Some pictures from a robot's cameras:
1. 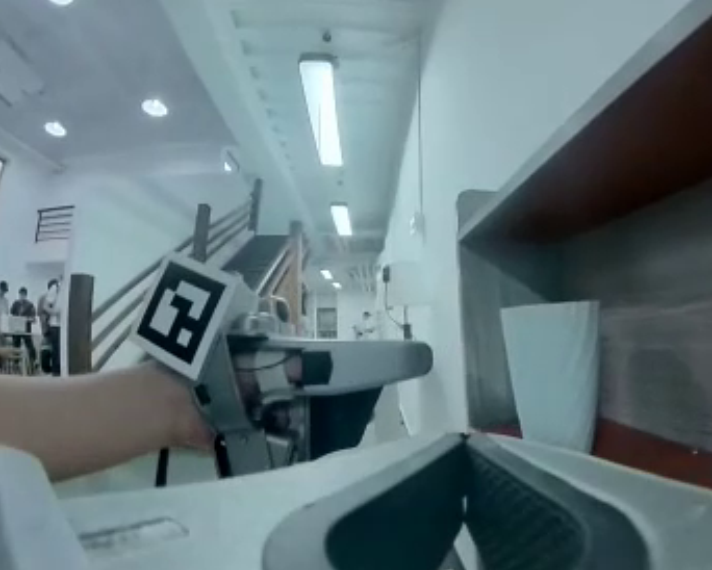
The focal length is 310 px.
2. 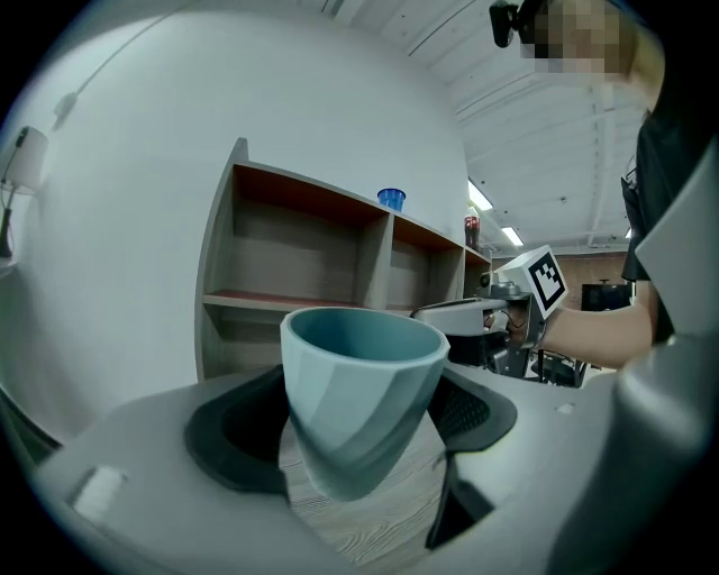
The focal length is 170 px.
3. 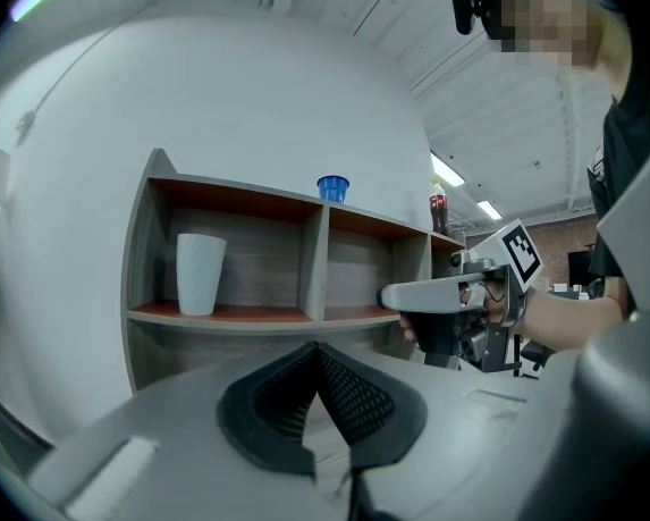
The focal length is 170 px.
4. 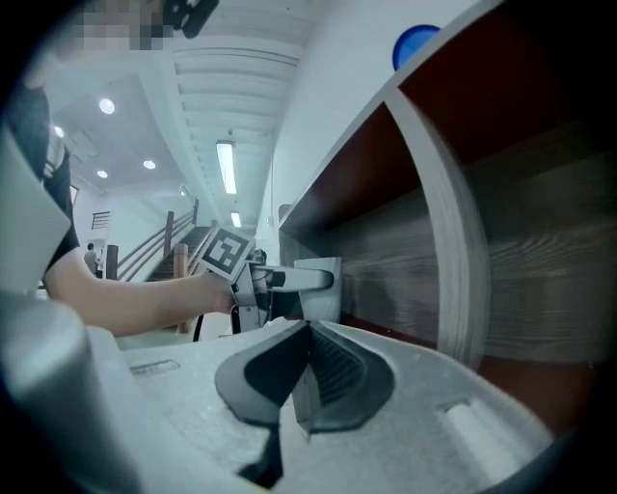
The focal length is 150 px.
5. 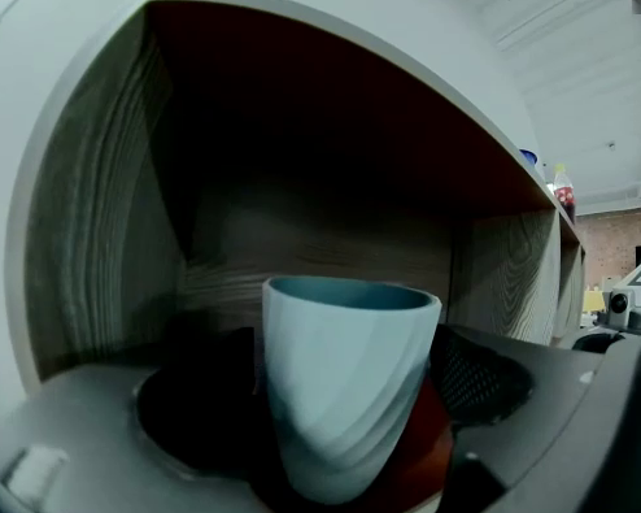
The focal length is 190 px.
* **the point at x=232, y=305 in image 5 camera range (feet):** 0.5
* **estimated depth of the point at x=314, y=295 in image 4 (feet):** 0.7
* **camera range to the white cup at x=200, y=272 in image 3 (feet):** 0.7
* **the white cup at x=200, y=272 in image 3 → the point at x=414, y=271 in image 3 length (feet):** 1.6
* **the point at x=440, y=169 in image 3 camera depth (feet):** 5.6
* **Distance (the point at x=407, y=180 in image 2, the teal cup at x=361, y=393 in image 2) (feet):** 2.2
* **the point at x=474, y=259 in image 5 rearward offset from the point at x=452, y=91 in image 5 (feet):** 0.5
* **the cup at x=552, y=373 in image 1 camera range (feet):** 0.6
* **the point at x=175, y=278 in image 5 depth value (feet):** 0.4
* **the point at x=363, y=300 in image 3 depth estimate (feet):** 1.6
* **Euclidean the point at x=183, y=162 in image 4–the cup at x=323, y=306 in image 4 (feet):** 8.6
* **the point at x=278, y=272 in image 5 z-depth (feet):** 0.5
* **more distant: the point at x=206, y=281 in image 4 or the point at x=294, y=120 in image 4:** point at x=294, y=120 in image 4
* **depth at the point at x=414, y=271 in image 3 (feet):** 1.5
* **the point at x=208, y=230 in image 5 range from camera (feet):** 0.5
